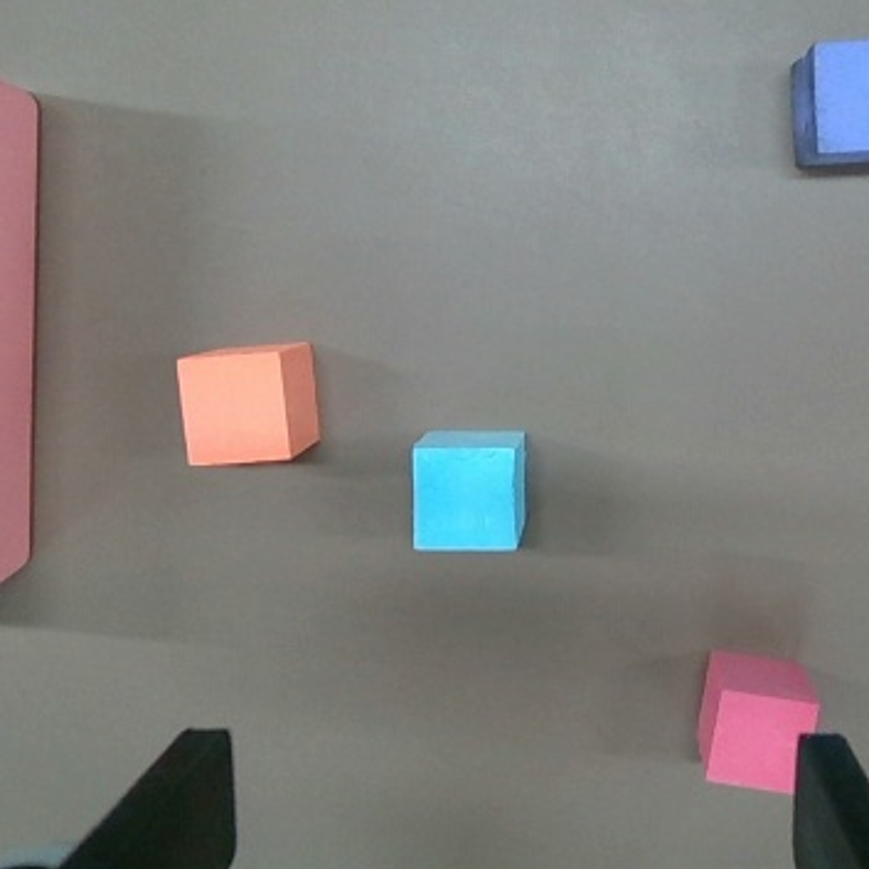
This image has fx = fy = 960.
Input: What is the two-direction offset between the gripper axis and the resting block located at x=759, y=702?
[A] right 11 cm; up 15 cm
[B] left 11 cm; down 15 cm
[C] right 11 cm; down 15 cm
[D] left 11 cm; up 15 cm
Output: [C] right 11 cm; down 15 cm
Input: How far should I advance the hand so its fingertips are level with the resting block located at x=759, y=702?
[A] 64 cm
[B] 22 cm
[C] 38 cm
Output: [C] 38 cm
